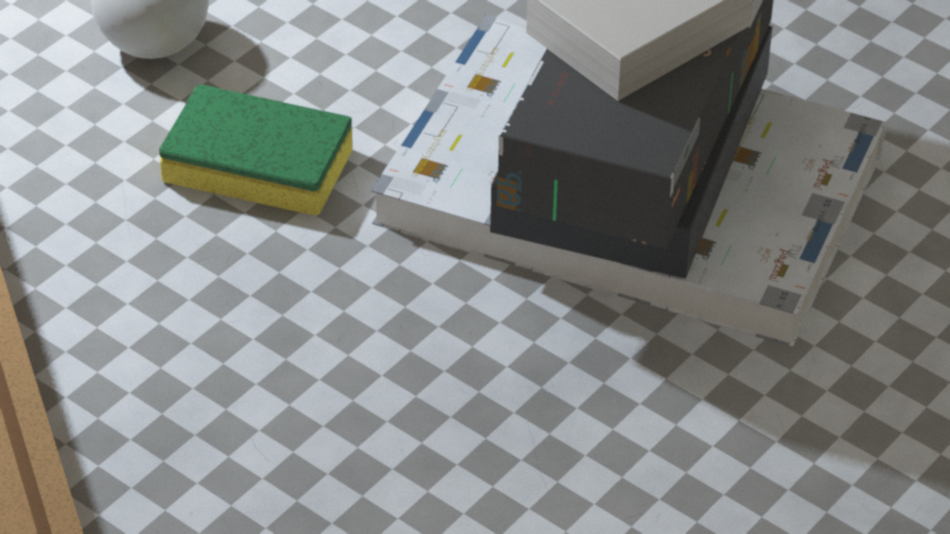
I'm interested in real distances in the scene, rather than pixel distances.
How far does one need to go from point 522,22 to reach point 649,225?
0.876ft

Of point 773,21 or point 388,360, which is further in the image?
point 773,21

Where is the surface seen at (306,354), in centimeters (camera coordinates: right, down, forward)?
(-8.6, 4.5, 140.8)

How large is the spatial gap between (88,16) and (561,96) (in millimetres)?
348

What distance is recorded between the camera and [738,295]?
55.38 inches

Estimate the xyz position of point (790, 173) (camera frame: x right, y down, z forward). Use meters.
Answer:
(0.169, -0.050, 1.474)

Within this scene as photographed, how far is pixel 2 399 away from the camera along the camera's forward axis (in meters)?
1.345

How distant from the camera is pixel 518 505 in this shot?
1336mm

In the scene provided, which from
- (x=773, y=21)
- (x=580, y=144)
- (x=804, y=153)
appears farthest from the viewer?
(x=773, y=21)

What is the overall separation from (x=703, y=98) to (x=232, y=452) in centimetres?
29.5

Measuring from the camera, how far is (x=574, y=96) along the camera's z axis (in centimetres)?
138.8

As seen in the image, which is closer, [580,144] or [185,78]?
[580,144]

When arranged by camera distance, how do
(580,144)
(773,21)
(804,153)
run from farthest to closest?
(773,21), (804,153), (580,144)

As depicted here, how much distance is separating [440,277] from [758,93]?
211 mm

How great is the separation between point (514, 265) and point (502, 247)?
1.2 centimetres

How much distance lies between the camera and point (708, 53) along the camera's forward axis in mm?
1413

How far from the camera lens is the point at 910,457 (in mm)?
1361

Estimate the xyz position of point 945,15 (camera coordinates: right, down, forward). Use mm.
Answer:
(275, -147, 1610)

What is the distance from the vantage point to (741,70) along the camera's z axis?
1.456 meters

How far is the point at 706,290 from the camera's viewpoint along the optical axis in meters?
1.414

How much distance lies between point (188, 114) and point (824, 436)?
393 mm

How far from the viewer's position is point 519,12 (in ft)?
5.275
